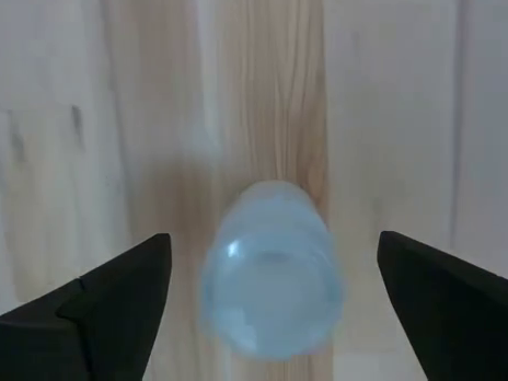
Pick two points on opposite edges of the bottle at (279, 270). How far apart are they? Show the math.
Actual size ~ 2.9 cm
Edges: (201, 270), (338, 270)
Apparent size = 338 - 201 = 137 px
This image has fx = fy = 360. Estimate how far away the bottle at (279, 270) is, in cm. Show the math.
Depth = focal length * actual size / apparent size = 360 * 2.9 / 137 = 7.6 cm
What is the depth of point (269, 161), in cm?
13.0
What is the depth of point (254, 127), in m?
0.129
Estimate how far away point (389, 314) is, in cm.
13.5
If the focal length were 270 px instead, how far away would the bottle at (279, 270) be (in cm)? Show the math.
Depth = focal length * actual size / apparent size = 270 * 2.9 / 137 = 5.7 cm
